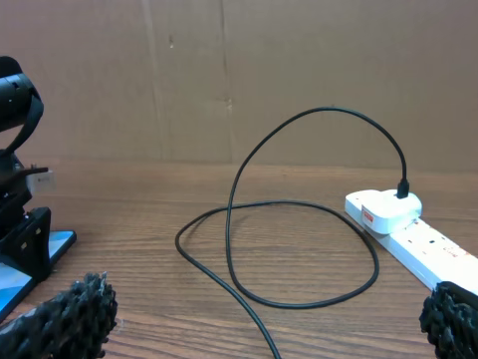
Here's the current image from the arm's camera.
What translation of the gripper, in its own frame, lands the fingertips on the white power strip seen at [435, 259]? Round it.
Go 7 in to the right, 6 in down and 8 in forward.
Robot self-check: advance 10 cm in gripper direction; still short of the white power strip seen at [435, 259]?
Yes
